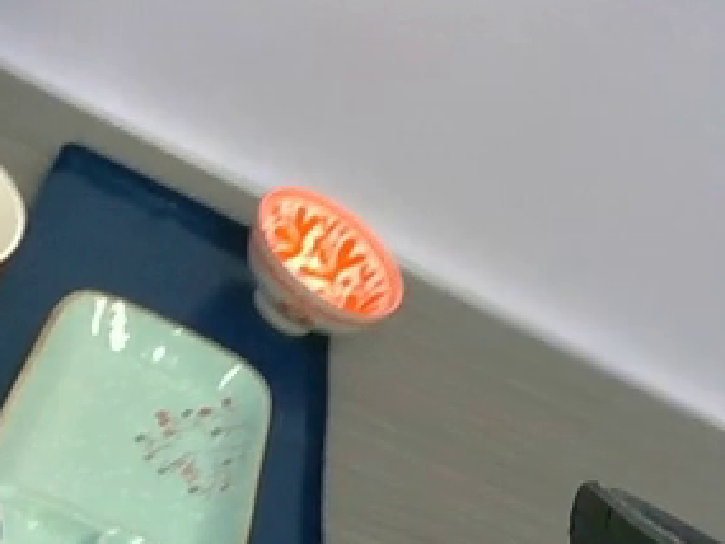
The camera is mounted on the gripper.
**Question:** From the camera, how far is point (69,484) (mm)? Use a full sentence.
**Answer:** The range from the camera to point (69,484) is 472 mm.

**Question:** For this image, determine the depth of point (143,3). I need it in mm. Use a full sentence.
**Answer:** The estimated depth of point (143,3) from the camera is 713 mm.

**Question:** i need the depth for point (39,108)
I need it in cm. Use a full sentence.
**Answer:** From where the picture was taken, point (39,108) is about 69.4 cm away.

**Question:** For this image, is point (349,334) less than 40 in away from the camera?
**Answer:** Yes.

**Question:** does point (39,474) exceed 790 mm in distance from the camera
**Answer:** No.

